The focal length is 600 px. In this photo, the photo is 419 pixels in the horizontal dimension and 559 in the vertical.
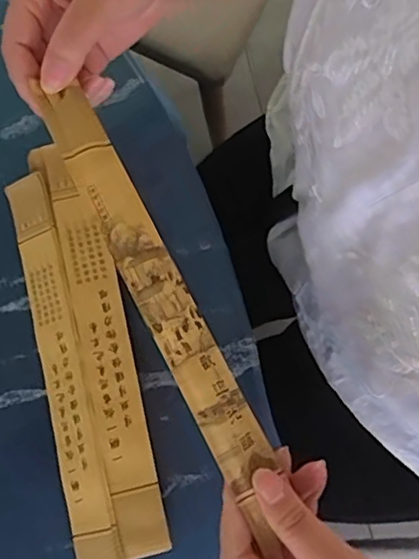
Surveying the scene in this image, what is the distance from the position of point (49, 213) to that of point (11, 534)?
0.664ft

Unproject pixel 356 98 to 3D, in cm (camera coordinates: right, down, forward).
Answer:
(7.5, -9.2, 29.9)

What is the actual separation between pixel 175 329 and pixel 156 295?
19 millimetres

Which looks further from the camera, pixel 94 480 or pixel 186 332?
pixel 94 480

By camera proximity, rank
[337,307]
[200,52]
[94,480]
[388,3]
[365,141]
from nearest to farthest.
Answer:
[388,3], [365,141], [94,480], [337,307], [200,52]

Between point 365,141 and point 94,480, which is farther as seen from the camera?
point 94,480

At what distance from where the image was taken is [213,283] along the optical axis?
0.406 m

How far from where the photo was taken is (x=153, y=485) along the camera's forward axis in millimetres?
369

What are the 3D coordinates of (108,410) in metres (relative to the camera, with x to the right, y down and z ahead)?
(-0.062, 0.079, 0.376)

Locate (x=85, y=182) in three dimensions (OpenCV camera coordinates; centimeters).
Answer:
(-6.2, -4.9, 30.3)

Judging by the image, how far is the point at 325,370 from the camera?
54.4 centimetres

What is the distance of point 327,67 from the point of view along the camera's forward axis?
0.309m

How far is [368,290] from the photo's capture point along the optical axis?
0.343 metres

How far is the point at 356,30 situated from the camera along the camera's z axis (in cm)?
28.6

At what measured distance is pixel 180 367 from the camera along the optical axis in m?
0.298

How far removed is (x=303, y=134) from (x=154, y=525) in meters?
0.250

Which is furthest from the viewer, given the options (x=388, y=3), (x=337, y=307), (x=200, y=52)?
(x=200, y=52)

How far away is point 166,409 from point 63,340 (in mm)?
78

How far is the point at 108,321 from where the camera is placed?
38.6cm

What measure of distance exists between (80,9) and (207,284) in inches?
7.37

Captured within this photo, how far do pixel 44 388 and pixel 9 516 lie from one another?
0.080 meters

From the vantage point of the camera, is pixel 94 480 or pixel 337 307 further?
pixel 337 307

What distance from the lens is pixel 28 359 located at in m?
0.404
